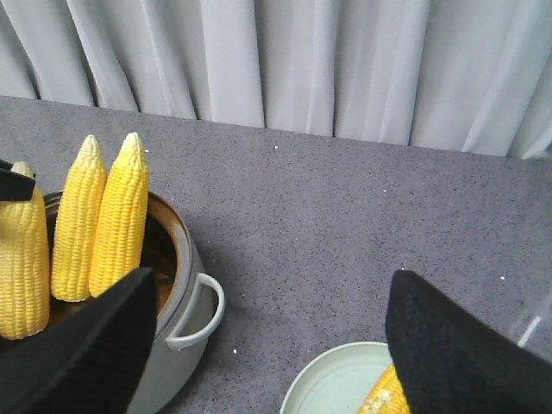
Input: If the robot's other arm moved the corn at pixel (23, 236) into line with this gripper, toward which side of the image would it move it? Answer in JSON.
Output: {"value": "right"}
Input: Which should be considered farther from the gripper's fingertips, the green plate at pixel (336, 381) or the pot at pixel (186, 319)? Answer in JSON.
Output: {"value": "green plate"}
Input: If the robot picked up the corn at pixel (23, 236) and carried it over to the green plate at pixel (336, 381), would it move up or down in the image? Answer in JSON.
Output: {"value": "down"}
